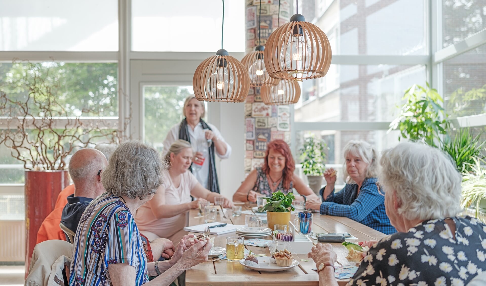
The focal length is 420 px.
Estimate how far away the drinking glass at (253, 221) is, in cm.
236.5
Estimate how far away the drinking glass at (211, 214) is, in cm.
260.9
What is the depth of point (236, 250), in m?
1.708
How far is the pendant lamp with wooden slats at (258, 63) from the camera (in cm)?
298.6
